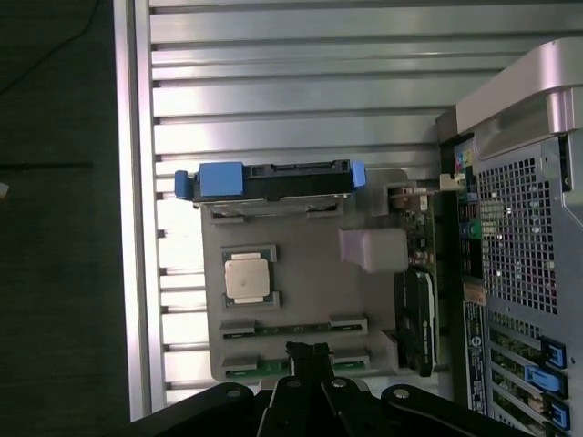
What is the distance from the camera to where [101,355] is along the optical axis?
1.179 metres

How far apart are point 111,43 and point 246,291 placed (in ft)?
4.109

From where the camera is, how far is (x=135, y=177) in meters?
0.377

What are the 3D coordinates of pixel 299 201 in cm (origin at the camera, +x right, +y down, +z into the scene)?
(0.6, -1.5, 24.9)

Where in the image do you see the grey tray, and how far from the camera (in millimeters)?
(311, 283), 370 millimeters

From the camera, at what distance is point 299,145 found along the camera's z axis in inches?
15.05

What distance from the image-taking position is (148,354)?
37.7 cm

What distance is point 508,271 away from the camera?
29.0 centimetres

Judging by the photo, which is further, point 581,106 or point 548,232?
point 548,232

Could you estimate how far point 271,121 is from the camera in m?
0.382

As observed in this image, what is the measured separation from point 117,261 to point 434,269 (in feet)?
3.732

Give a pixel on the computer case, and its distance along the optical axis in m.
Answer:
(519, 227), 0.275 m

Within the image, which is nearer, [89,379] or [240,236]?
[240,236]

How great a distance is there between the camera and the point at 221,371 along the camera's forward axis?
34.4cm

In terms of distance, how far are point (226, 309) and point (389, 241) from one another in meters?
0.194

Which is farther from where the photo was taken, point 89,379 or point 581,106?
point 89,379

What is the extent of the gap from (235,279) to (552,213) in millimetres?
266

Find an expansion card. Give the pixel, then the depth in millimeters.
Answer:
(419, 320), 302 millimeters

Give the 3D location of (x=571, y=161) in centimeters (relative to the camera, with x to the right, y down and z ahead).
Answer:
(18.4, -4.0, 23.3)

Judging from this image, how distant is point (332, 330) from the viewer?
350 mm

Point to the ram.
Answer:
[260, 368]

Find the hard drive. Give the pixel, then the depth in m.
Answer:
(273, 178), 0.225 m
